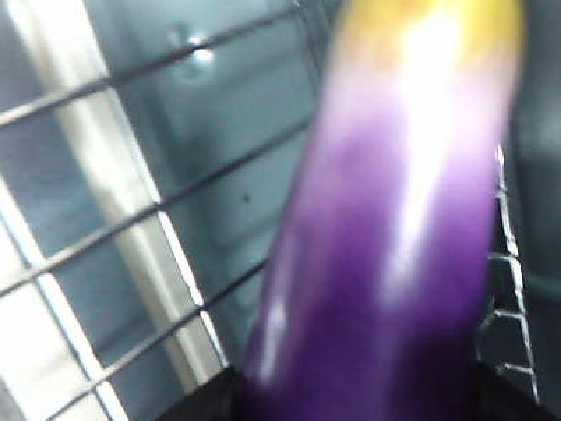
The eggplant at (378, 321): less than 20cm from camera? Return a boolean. True
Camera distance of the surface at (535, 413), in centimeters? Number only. 9.3
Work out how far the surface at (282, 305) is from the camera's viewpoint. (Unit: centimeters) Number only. 10.1
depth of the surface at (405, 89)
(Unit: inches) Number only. 3.8
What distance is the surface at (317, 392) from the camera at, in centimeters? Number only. 9.7
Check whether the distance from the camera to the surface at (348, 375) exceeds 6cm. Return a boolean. True
